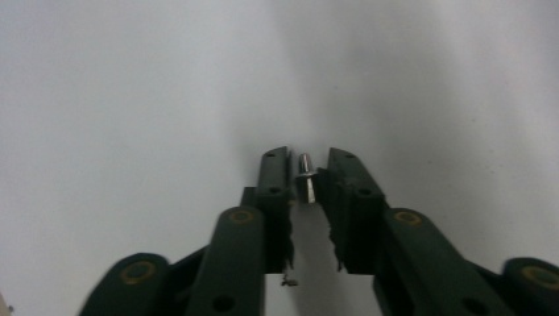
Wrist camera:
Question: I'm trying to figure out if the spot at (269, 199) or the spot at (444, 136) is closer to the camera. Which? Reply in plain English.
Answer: The nearer to the camera, of the spot at (269, 199) and the spot at (444, 136), is the spot at (269, 199).

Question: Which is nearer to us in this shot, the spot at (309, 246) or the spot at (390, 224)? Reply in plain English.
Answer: For the spot at (309, 246) versus the spot at (390, 224), closer to the camera is the spot at (390, 224).

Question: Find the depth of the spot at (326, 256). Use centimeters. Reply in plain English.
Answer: The estimated depth of the spot at (326, 256) from the camera is 11.3cm.

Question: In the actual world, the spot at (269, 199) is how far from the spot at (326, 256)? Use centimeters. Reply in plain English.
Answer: The real-world distance between the spot at (269, 199) and the spot at (326, 256) is approximately 5.5cm.

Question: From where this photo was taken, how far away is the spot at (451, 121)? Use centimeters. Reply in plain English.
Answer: The camera sees the spot at (451, 121) at a depth of 11.0cm.

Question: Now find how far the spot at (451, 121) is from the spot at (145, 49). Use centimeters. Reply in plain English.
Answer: The direct distance between the spot at (145, 49) and the spot at (451, 121) works out to 12.1cm.

